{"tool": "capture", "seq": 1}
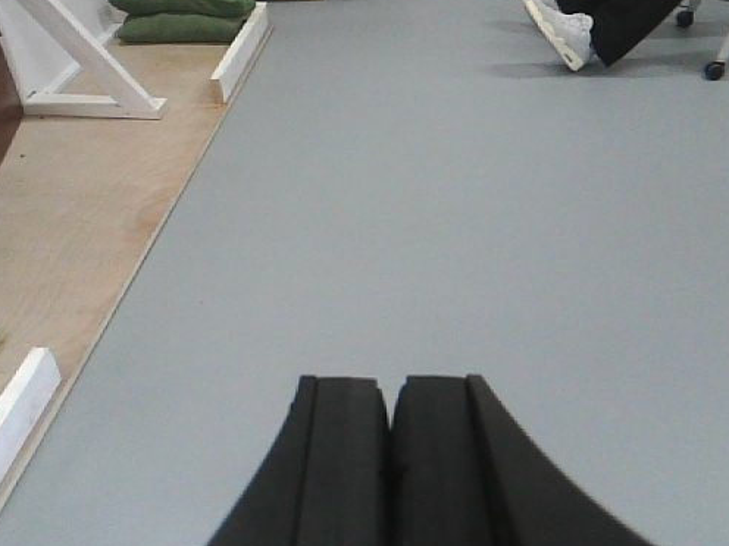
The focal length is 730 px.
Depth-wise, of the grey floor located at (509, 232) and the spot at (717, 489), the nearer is the spot at (717, 489).
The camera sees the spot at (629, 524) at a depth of 102.8 centimeters.
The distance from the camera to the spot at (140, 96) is 205.8 centimeters.
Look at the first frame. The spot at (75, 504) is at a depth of 114.5 centimeters.
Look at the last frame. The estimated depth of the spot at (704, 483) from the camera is 111.8 centimeters.
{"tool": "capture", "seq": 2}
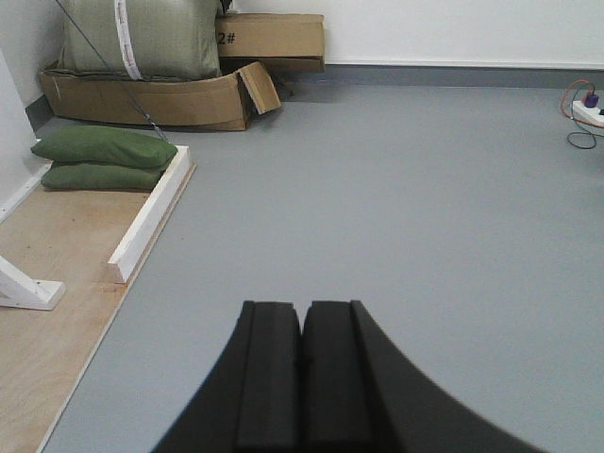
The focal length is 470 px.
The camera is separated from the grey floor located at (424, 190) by 171.6 centimeters.
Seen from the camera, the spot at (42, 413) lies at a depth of 104.4 centimeters.
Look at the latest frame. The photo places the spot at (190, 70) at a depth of 190.6 centimeters.
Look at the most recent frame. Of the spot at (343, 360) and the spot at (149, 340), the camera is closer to the spot at (343, 360).
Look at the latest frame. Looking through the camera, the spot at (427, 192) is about 169.9 centimeters away.
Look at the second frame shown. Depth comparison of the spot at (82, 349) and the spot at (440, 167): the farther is the spot at (440, 167).
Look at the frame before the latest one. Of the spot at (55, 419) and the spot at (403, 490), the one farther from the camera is the spot at (55, 419).
